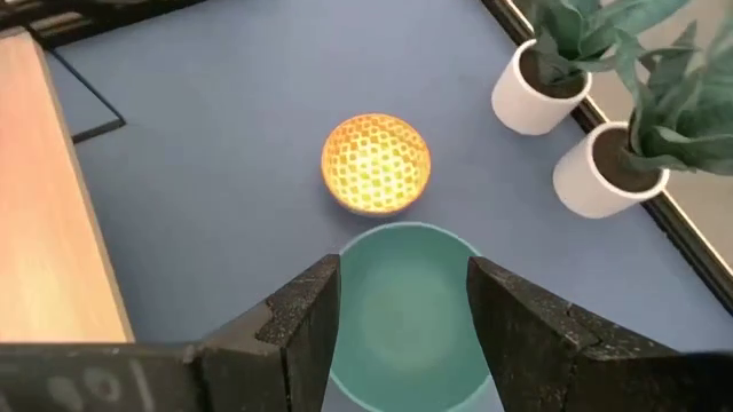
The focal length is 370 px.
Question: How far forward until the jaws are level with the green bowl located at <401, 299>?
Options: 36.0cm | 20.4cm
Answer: 20.4cm

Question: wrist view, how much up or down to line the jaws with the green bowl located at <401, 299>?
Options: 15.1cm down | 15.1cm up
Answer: 15.1cm down

